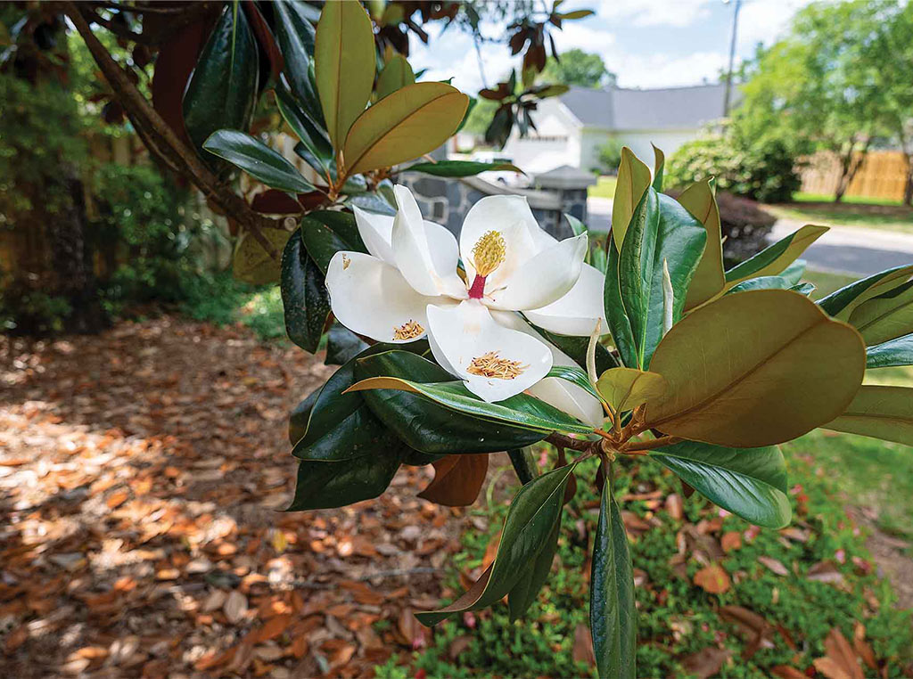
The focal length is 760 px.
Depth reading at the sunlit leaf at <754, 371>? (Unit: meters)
Approx. 0.543 metres
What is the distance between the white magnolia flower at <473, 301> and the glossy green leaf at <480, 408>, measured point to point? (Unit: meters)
Approx. 0.082 metres
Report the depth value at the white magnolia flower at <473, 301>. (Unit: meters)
Approx. 0.575 metres
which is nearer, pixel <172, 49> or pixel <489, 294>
Pixel <489, 294>
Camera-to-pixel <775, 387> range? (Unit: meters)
Approx. 0.542 metres
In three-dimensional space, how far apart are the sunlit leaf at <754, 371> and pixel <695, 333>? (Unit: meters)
Approx. 0.049 metres
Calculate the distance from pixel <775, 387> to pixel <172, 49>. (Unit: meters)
Approx. 0.576 metres
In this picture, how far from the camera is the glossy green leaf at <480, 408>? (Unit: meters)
Approx. 0.552 metres
